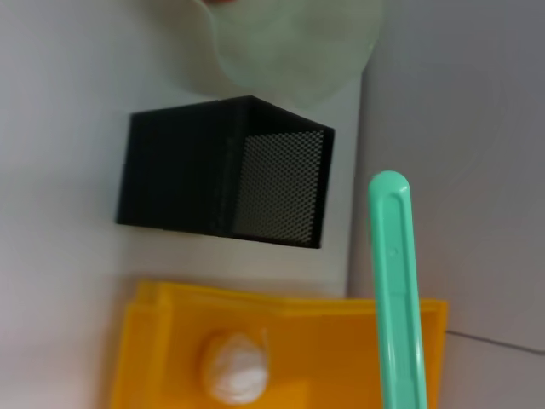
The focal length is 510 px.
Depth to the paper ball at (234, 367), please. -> about 35.9 centimetres
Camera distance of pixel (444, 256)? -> about 45.3 centimetres
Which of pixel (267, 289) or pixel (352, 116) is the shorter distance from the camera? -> pixel (267, 289)
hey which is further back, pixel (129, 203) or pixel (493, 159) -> pixel (493, 159)
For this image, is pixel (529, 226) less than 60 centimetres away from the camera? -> yes
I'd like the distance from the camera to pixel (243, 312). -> about 40.9 centimetres
